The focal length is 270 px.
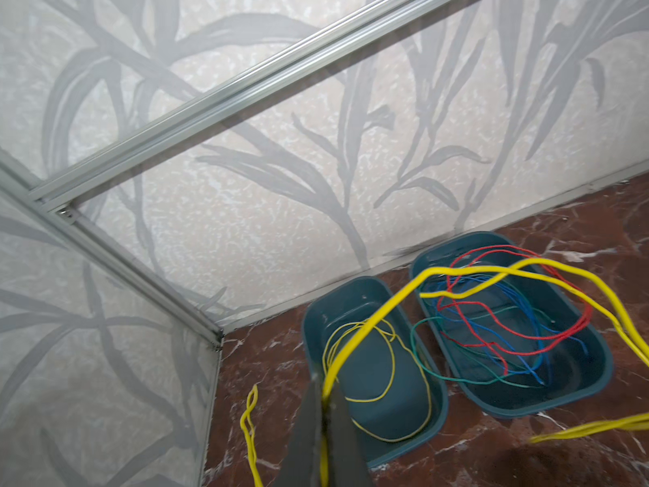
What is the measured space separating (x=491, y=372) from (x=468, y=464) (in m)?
0.109

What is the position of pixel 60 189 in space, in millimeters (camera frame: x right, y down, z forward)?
(-363, -69, 378)

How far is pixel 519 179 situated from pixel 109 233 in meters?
0.741

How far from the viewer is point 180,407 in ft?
1.723

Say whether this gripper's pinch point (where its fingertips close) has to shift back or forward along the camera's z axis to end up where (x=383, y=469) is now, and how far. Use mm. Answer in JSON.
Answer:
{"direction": "forward", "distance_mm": 266}

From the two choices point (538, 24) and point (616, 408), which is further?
point (538, 24)

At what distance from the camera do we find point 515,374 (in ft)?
1.117

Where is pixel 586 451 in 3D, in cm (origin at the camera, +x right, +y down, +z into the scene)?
(29.1, 21.5, 30.2)

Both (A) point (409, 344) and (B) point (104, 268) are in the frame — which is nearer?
(A) point (409, 344)

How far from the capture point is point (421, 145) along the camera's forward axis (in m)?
0.447

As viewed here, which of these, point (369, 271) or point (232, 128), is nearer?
point (232, 128)

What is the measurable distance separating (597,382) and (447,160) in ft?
1.102

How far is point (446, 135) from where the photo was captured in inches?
17.38

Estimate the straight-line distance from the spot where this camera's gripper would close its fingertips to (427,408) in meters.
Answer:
0.356

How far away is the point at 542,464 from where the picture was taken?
30.8 cm

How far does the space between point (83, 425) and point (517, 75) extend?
2.529 feet

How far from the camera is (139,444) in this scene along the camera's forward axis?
435 mm

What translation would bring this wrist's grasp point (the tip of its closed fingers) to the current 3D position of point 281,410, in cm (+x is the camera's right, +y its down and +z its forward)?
(-7.2, 21.3, 36.8)

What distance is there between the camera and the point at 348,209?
0.506 m

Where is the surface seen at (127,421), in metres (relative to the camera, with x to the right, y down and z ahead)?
(-0.308, 0.260, 0.429)

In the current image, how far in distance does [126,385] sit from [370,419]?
1.292ft

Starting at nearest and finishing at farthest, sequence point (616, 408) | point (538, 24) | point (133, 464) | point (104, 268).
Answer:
point (616, 408)
point (538, 24)
point (133, 464)
point (104, 268)

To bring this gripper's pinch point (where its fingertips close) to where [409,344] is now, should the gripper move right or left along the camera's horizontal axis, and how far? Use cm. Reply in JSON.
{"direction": "right", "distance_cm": 13.6}

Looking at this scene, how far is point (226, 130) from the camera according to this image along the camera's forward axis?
0.392 meters

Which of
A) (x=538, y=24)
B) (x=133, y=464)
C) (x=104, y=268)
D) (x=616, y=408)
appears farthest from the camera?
(x=104, y=268)

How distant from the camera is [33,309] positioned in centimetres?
36.8

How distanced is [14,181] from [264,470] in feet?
1.700
